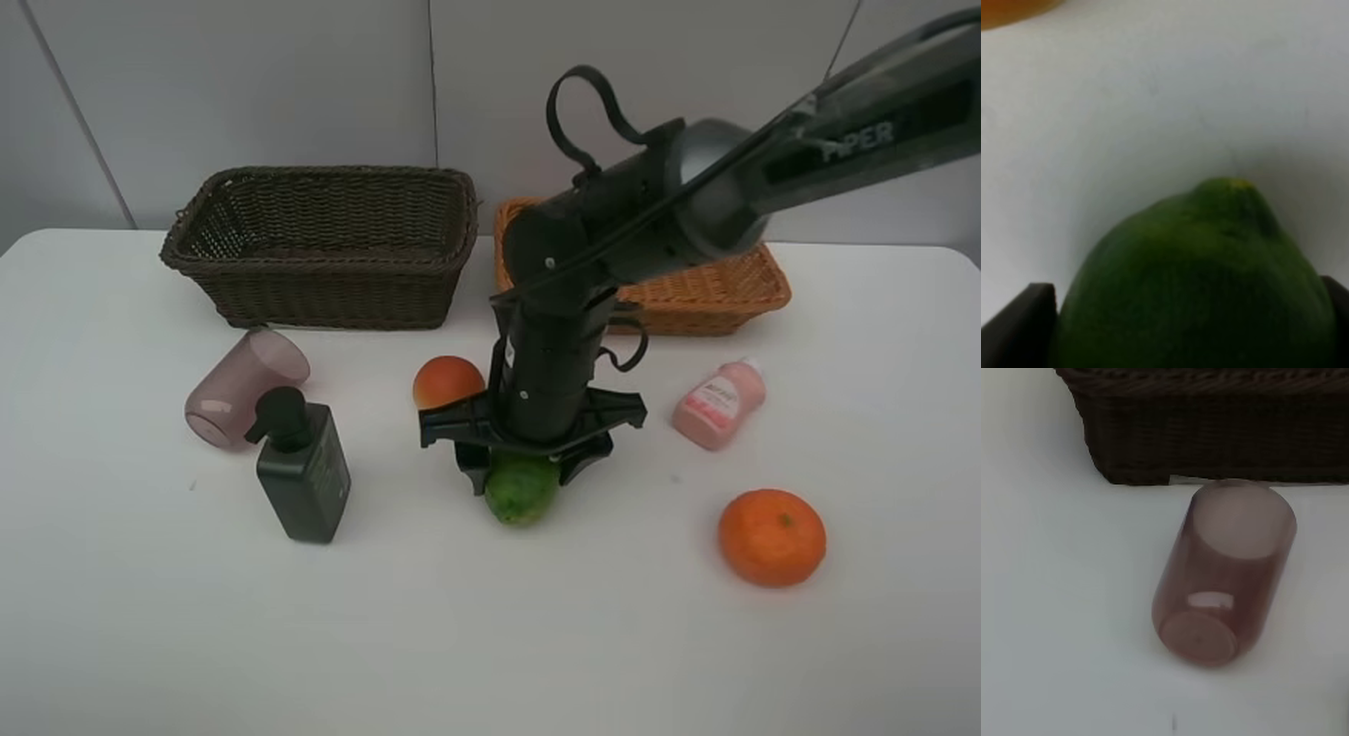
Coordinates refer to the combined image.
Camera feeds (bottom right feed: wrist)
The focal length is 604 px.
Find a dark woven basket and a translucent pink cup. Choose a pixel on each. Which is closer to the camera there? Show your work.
Dark woven basket: pixel (1262, 411), depth ≈ 43.5 cm
Translucent pink cup: pixel (1223, 572), depth ≈ 35.4 cm
Compare the depths: 35.4 < 43.5
Answer: translucent pink cup
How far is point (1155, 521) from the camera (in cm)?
47.0
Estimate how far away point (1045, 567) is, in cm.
44.0
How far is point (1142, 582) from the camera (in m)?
0.433
